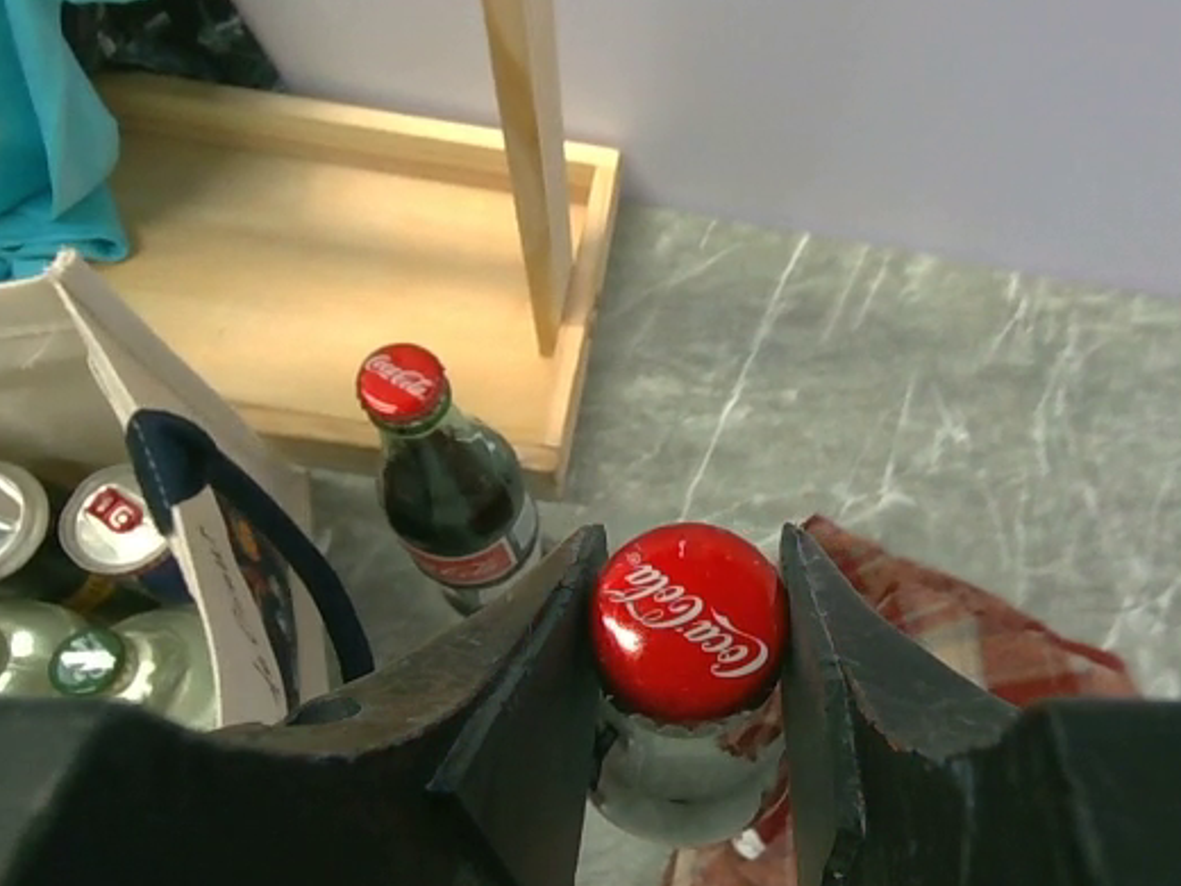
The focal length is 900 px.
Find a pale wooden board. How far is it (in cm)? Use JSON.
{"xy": [310, 232], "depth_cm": 61.0}
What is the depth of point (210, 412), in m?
0.427
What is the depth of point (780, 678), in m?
0.119
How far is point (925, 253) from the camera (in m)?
0.673
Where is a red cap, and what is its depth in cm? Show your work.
Pixel: (689, 614)
Edges: (690, 523), (690, 723)
Size in the image = 723 - 523 = 200 px
True size ~ 2.6 cm
Depth = focal length * true size / size in the image = 900 * 2.6 / 200 = 11.7 cm
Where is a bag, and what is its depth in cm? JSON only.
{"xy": [82, 387], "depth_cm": 37.3}
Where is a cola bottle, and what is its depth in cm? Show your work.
Pixel: (462, 512)
Edges: (384, 508), (497, 432)
Size in the image = sqrt((497 - 384)**2 + (508 - 432)**2) = 136 px
True size ~ 5.6 cm
Depth = focal length * true size / size in the image = 900 * 5.6 / 136 = 37.1 cm
